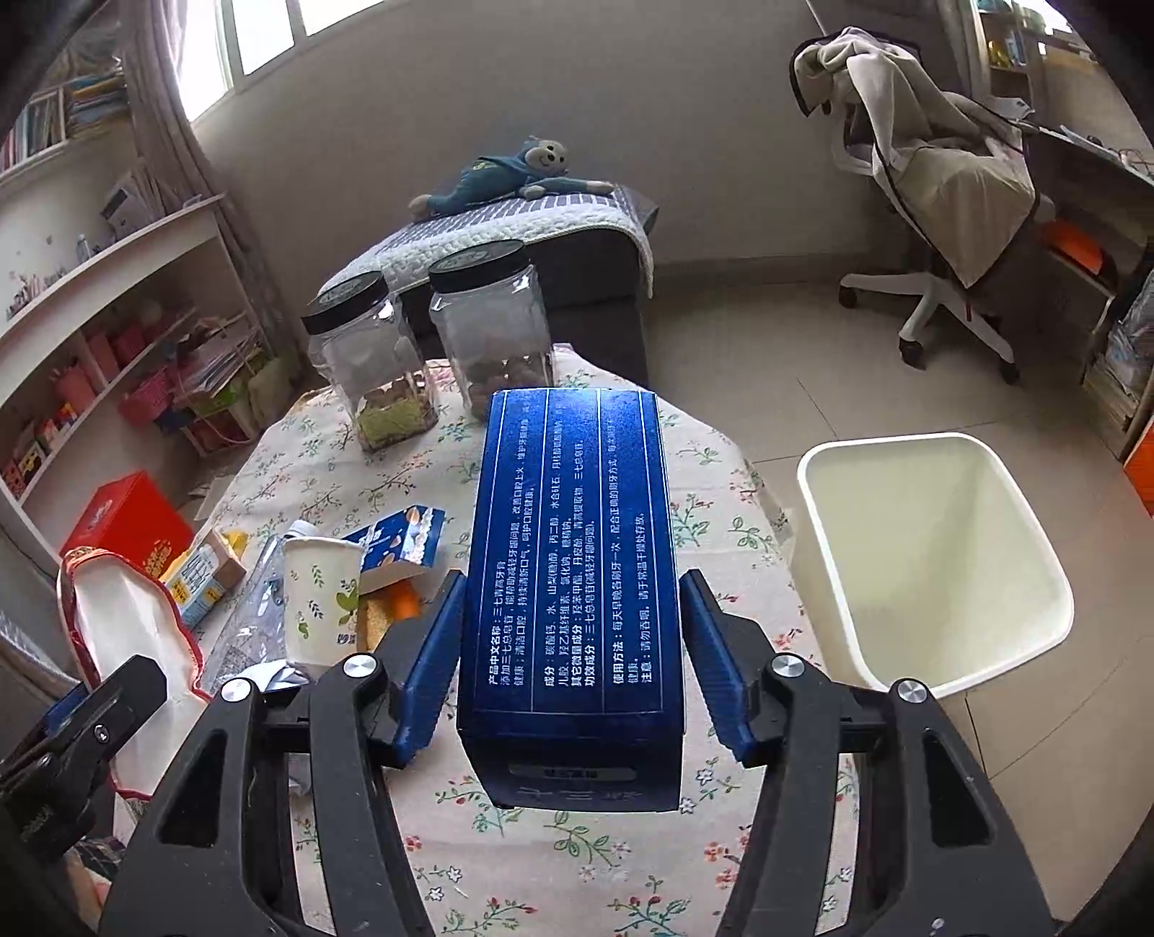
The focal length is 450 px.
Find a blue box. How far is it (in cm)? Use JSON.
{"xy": [570, 564], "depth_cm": 10.6}
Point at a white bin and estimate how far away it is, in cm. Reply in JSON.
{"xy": [927, 571], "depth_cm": 37.7}
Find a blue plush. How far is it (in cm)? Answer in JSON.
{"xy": [531, 174], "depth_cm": 78.8}
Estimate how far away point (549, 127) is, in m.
0.902
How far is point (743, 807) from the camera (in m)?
0.163
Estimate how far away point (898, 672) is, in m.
0.328
